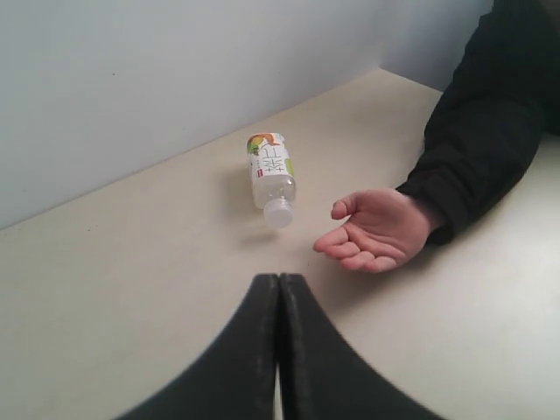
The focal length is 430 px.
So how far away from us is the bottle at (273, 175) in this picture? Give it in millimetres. 592
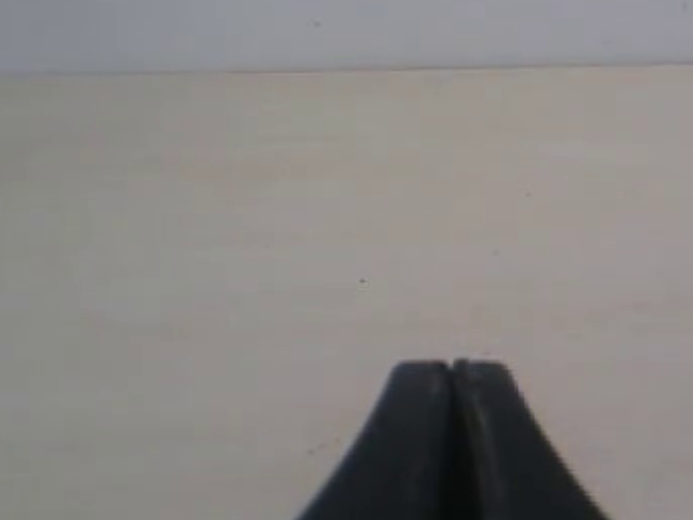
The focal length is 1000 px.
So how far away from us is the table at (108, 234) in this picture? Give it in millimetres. 526
